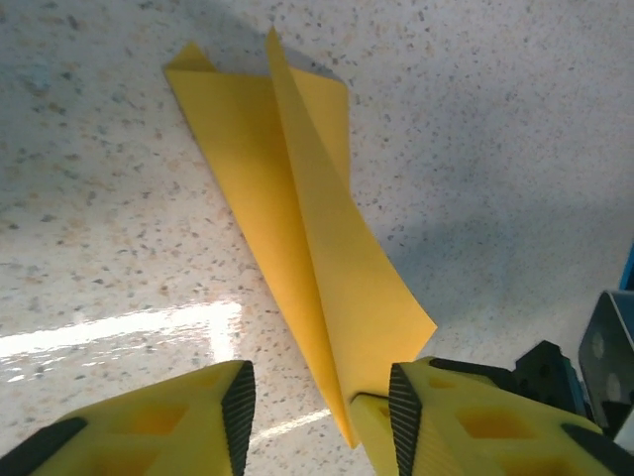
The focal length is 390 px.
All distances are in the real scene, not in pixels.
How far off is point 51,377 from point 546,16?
335 mm

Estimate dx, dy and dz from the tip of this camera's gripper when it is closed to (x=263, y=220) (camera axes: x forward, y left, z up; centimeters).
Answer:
(6.9, 2.4, 4.1)

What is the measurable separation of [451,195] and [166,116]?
176mm

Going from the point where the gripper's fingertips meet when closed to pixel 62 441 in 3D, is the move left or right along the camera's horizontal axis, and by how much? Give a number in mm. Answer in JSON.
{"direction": "left", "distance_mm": 40}

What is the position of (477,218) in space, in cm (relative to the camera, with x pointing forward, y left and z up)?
(26.9, -11.3, 1.3)

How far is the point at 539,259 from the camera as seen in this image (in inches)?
13.70

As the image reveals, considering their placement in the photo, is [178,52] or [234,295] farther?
[234,295]

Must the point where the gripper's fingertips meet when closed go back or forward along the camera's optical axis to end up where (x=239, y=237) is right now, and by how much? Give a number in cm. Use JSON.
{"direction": "forward", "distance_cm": 7.0}

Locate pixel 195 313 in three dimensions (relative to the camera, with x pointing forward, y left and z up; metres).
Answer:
(0.160, 0.050, -0.032)

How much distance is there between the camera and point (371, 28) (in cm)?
17.4

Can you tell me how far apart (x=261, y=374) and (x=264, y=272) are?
56 millimetres

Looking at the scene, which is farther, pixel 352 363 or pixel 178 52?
pixel 352 363

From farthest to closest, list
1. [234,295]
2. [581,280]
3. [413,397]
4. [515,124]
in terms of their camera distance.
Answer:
[581,280]
[515,124]
[234,295]
[413,397]

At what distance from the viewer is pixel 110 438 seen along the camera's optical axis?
0.193 ft

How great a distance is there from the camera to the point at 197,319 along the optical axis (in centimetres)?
16.1

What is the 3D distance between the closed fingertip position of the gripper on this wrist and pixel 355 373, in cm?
8.5

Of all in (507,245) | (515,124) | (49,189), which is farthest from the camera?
(507,245)

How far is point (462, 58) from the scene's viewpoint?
0.705ft

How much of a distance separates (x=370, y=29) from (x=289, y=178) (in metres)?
0.08

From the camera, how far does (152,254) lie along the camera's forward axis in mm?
143

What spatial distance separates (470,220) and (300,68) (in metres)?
0.16

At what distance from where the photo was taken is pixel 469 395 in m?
0.07

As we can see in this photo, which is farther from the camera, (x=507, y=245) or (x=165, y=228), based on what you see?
(x=507, y=245)

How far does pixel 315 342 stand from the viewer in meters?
0.19

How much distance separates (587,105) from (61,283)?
39.4 centimetres

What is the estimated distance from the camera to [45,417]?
135 millimetres

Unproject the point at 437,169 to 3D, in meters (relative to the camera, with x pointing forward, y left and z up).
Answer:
(0.228, -0.071, 0.040)
